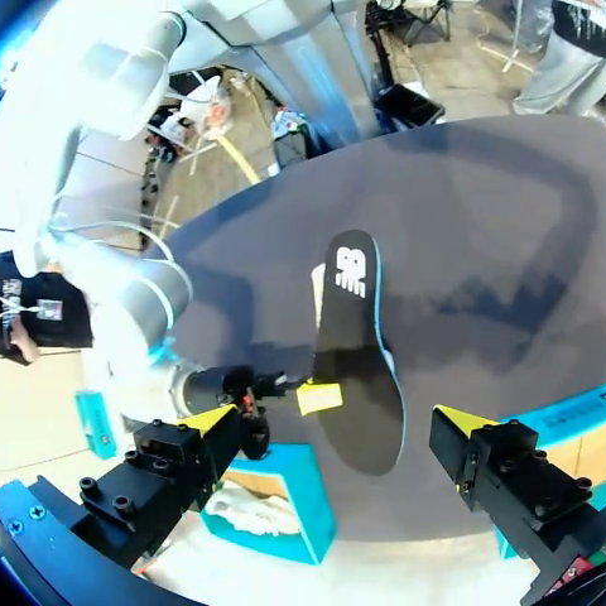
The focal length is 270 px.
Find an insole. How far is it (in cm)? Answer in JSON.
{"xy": [365, 428], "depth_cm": 24.2}
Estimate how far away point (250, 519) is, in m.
0.497
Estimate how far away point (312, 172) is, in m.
0.556
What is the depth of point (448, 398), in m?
0.462
